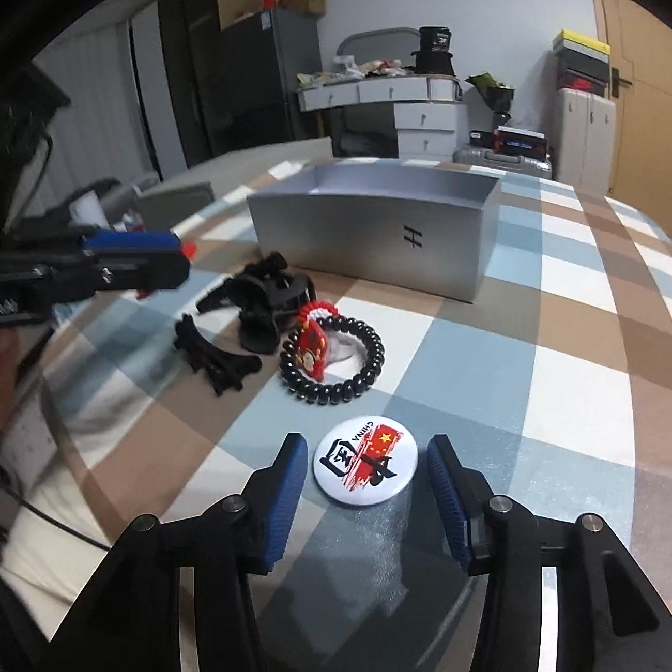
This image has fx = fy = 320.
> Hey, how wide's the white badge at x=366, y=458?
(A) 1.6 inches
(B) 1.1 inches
(A) 1.6 inches
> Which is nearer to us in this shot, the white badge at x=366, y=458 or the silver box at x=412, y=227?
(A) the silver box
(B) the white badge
(B) the white badge
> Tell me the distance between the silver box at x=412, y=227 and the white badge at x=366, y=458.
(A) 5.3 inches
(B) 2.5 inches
(A) 5.3 inches
